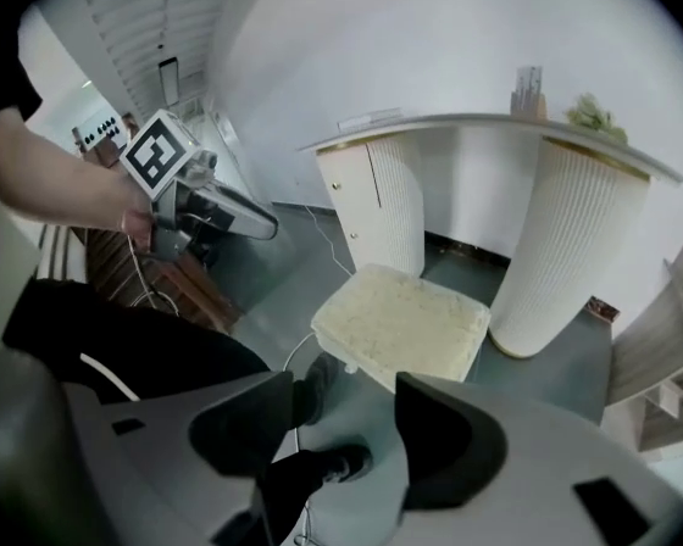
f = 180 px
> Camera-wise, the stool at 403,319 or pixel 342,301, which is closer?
The stool at 403,319.
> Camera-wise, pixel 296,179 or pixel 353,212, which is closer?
Pixel 353,212.
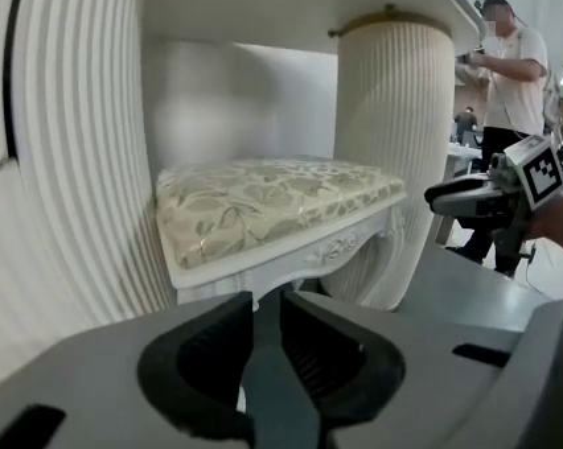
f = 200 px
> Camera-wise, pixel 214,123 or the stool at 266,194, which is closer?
The stool at 266,194.
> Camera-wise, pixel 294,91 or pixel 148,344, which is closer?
Pixel 148,344.
